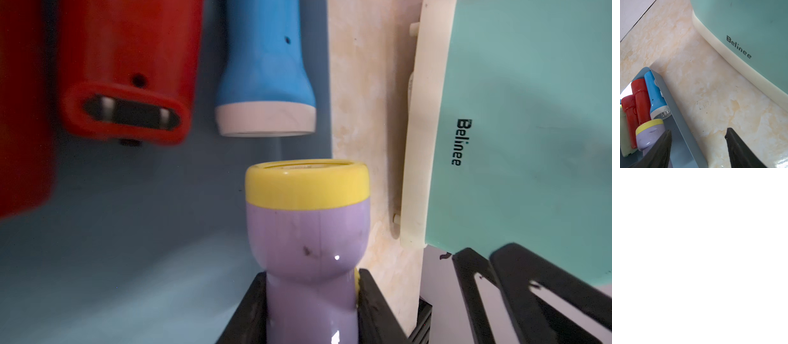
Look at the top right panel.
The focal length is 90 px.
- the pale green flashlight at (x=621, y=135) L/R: left
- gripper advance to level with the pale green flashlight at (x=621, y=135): 93 millimetres
